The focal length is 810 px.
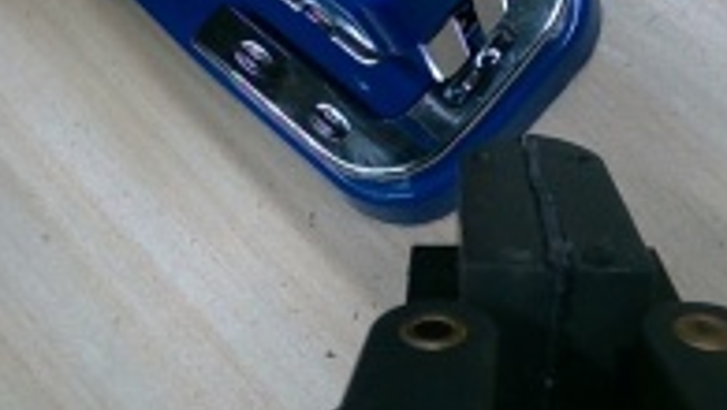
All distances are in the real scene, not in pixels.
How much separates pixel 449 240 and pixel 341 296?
2.1 cm

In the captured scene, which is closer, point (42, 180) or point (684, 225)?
point (684, 225)

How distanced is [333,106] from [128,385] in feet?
0.197

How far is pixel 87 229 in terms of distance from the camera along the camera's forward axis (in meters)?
0.154

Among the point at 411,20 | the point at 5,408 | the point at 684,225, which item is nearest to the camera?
the point at 411,20

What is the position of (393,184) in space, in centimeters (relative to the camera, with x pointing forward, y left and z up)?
(13.3, -0.5, 0.3)

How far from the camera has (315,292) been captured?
14.2 cm

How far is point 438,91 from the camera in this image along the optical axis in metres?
0.131

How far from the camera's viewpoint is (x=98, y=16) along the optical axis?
16.2 centimetres

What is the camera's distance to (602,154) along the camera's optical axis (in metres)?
0.134

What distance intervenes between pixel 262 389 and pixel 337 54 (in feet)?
0.189

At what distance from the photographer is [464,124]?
5.13 inches

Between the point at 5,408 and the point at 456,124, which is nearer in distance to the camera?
the point at 456,124

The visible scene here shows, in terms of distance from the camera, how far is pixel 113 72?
0.521 ft

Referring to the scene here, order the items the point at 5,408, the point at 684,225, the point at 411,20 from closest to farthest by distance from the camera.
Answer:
the point at 411,20 → the point at 684,225 → the point at 5,408

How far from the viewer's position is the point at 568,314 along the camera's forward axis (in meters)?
0.074

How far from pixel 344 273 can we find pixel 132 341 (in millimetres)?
39

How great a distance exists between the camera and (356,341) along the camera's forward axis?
13.9cm

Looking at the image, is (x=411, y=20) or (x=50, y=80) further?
(x=50, y=80)

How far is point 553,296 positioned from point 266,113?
0.077 meters

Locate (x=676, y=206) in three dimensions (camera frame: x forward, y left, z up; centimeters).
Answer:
(13.0, -5.2, 0.0)

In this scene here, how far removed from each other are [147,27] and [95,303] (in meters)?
0.052

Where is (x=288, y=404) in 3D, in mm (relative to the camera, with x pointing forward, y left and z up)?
(139, 12, -33)
